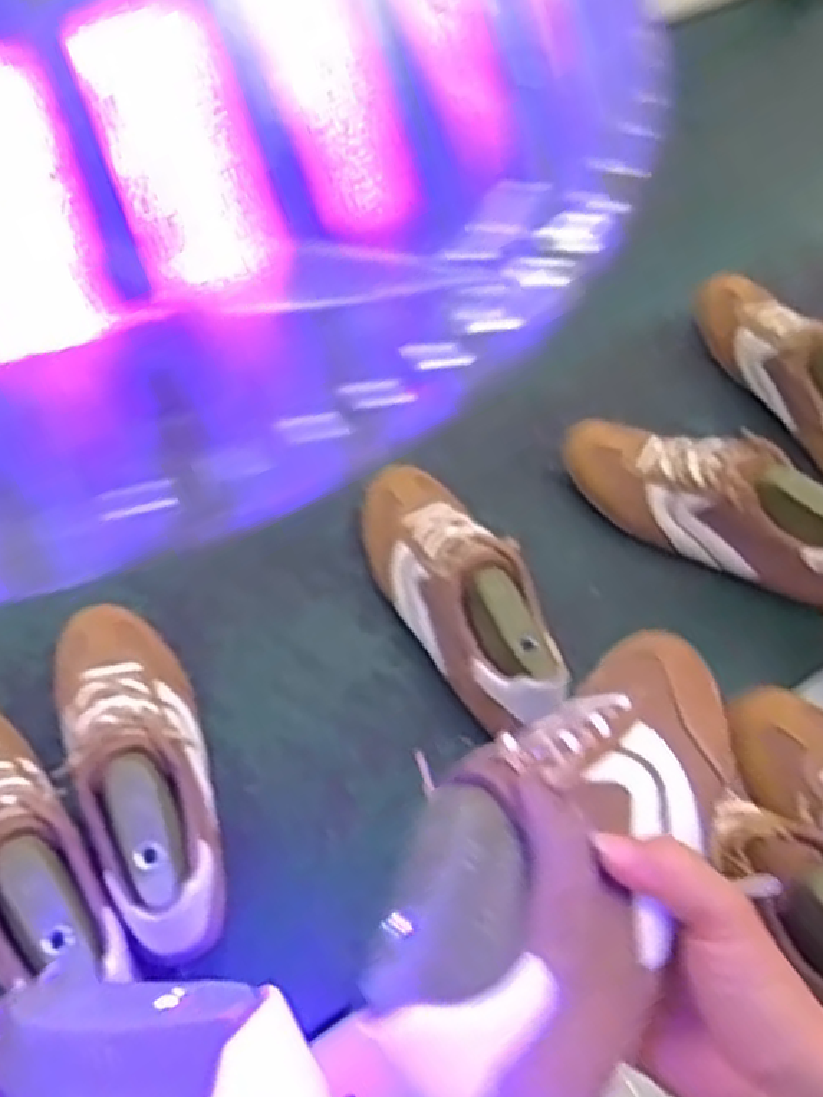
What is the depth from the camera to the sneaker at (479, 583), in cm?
79.3
